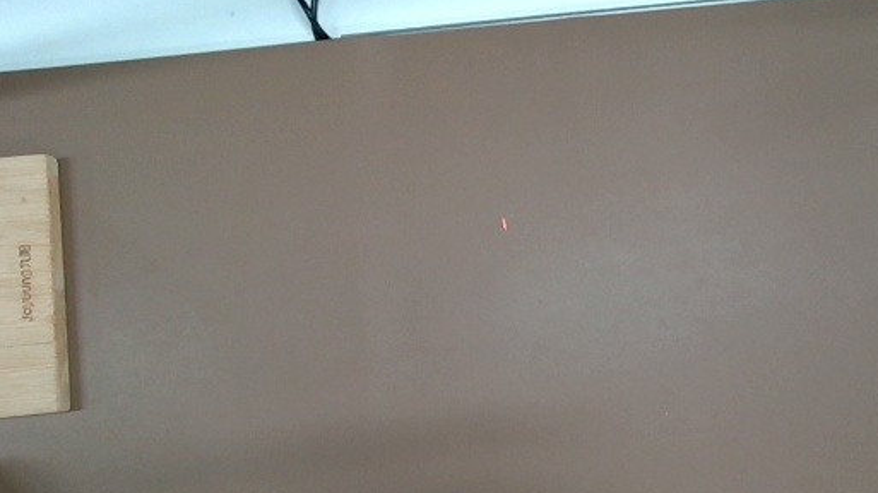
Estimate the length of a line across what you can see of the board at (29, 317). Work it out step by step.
Actual size ~ 23.4 cm
Endpoints: (29, 156), (29, 413)
Size in pixels = 413 - 156 = 257 px
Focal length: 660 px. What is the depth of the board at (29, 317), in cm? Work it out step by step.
Depth = focal length * actual size / size in pixels = 660 * 23.4 / 257 = 60.1 cm
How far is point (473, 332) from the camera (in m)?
0.614
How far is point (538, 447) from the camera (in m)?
0.609
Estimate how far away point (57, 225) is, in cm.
60.8
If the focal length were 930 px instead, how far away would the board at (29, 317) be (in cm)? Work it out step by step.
Depth = focal length * actual size / size in pixels = 930 * 23.4 / 257 = 84.7 cm
